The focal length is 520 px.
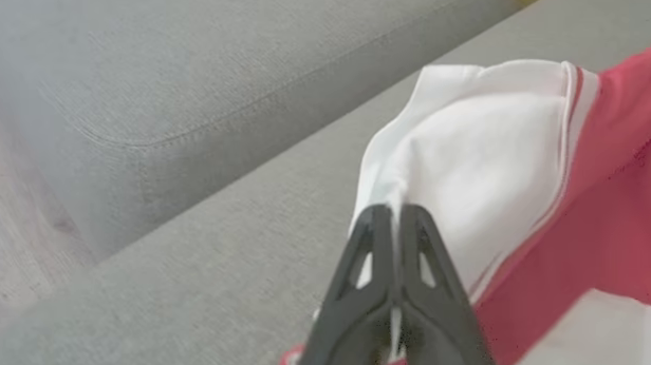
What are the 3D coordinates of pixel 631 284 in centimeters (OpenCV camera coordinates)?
(12.9, 4.3, 20.3)

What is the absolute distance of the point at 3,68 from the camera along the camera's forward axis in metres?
0.649

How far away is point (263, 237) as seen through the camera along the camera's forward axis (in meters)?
0.285

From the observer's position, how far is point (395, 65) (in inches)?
21.30

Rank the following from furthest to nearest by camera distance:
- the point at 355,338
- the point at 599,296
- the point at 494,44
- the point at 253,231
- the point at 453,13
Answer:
the point at 453,13 → the point at 494,44 → the point at 253,231 → the point at 599,296 → the point at 355,338

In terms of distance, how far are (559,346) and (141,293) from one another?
204mm

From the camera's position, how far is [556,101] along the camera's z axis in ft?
0.521

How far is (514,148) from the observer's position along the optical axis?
0.144m

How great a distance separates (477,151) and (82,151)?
0.421m

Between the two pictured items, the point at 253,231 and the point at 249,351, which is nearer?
the point at 249,351

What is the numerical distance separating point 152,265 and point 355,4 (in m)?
0.373

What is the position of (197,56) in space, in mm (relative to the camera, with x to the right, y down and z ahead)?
(-119, -120, 504)

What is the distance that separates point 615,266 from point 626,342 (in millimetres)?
42

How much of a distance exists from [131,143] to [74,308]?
19.7cm

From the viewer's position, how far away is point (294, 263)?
26.1cm

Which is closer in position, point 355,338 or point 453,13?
point 355,338

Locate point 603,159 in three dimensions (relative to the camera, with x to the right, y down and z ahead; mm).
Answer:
(108, -9, 189)

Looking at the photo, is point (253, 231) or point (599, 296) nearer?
point (599, 296)

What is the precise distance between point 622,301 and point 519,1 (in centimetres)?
60.5

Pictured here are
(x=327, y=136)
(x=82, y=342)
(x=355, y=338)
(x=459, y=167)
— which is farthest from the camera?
(x=327, y=136)

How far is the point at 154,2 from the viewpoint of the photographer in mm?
592

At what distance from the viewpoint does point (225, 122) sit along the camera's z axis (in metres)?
0.462

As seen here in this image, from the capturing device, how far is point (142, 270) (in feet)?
0.975
